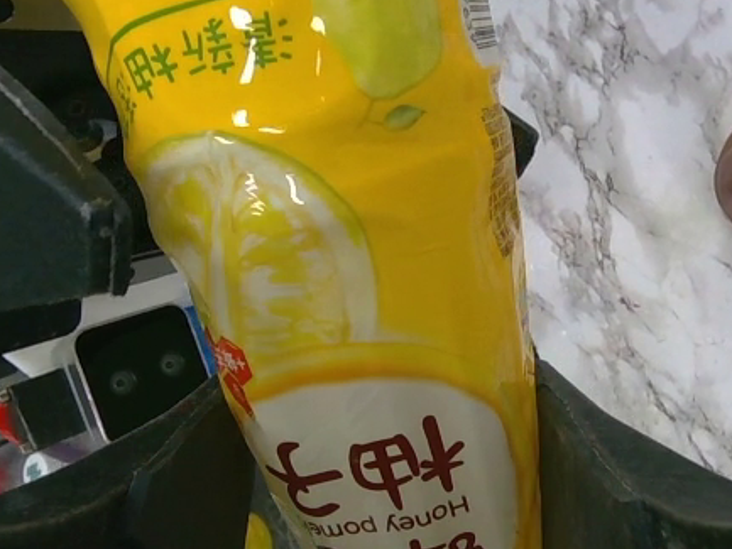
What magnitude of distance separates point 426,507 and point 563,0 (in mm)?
493

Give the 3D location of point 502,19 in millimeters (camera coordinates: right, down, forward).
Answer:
(113, -209, 536)

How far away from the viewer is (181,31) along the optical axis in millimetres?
82

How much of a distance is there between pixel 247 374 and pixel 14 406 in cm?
15.4

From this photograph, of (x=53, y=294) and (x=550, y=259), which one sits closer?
(x=53, y=294)

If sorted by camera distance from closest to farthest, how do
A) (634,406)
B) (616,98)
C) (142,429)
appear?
(142,429) → (634,406) → (616,98)

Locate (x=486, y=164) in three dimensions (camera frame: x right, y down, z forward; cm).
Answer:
(1.7, -1.6, 9.3)

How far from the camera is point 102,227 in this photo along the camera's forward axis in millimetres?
79

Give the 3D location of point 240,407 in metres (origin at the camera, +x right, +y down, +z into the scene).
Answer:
(-0.019, 0.021, 0.104)

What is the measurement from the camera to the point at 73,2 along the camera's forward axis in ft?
0.297

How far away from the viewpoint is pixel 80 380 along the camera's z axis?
8.65 inches

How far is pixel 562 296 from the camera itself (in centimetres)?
47.8

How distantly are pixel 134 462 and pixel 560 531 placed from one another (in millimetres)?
62

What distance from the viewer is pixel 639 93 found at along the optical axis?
0.459 m

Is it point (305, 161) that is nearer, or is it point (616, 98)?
point (305, 161)

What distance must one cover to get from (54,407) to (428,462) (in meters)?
0.162

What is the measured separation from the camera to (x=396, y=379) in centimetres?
9.4

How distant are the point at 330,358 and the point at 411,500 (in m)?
0.029

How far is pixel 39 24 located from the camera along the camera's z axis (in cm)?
15.0

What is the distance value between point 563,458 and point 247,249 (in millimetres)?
54

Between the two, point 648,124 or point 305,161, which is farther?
point 648,124

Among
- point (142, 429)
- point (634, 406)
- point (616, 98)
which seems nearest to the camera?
point (142, 429)

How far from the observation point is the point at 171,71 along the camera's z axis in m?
0.084
